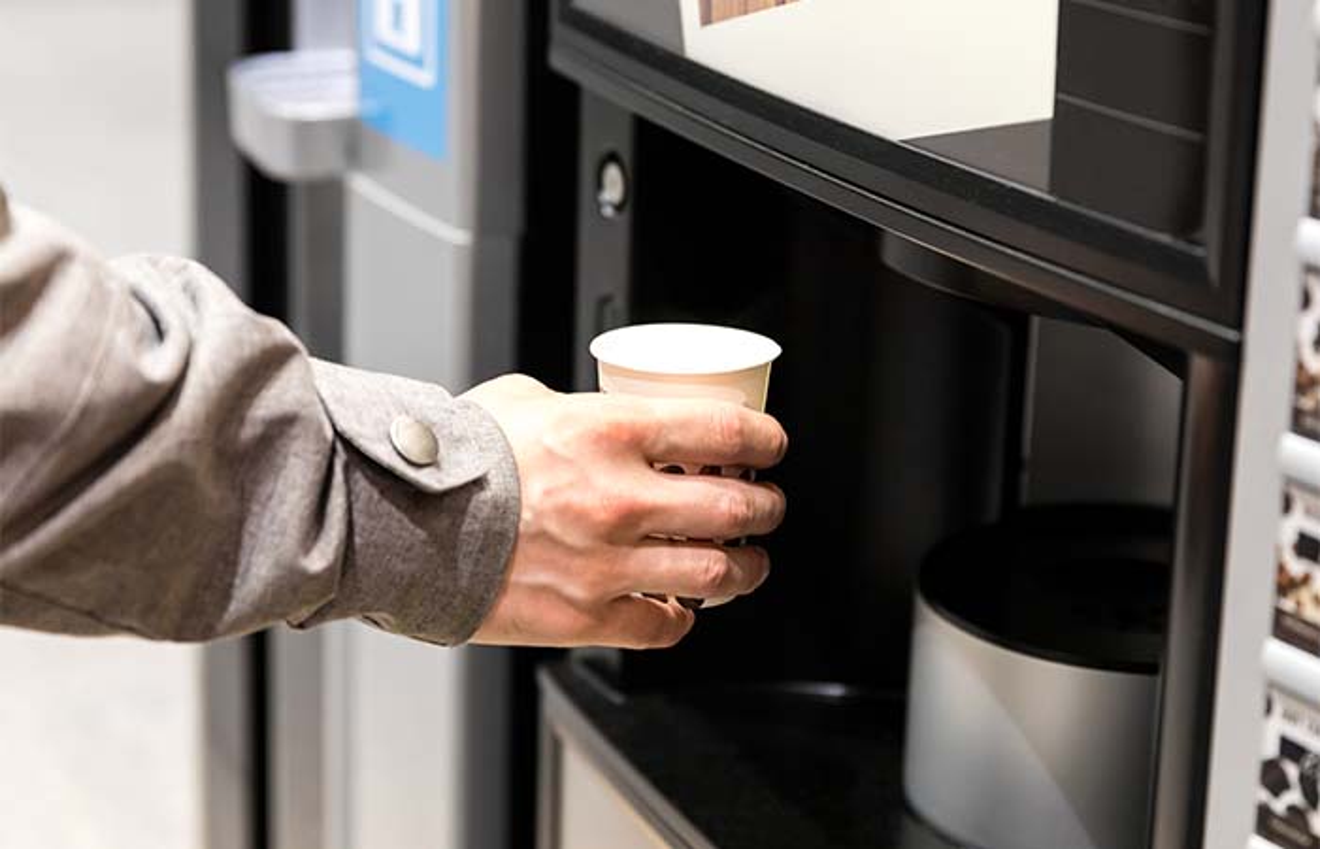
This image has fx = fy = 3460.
- How broad is the white paper cup?
- 0.07 m
- Longest visible extent of the cup rim?
- 0.07 m
- What's the depth to the cup rim?
- 1.35 m
